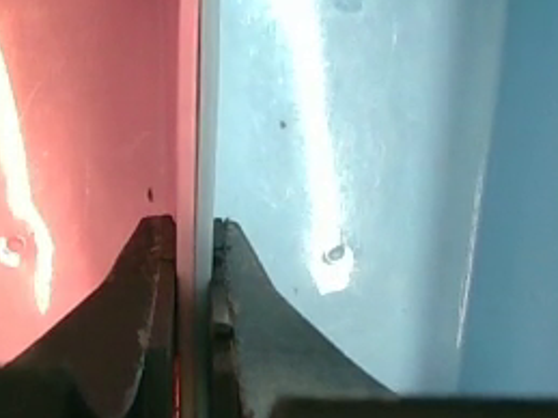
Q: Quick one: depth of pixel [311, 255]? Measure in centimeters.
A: 19 cm.
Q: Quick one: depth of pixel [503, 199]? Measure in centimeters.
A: 18 cm.
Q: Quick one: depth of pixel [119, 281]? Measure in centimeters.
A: 11 cm.
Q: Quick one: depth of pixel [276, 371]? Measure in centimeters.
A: 8 cm.
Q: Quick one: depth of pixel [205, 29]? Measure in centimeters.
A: 9 cm.
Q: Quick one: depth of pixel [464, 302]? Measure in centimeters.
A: 20 cm.
